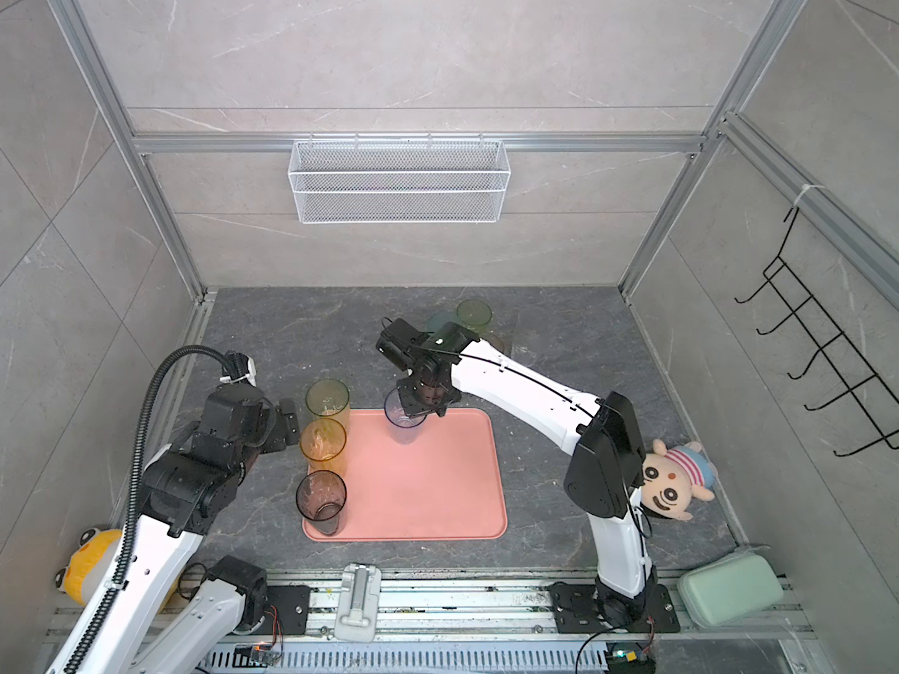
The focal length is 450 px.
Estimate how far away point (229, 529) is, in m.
0.83
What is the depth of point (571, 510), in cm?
85.8
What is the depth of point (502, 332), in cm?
114.2
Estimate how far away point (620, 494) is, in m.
0.52
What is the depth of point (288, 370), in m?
1.07
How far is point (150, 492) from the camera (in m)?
0.46
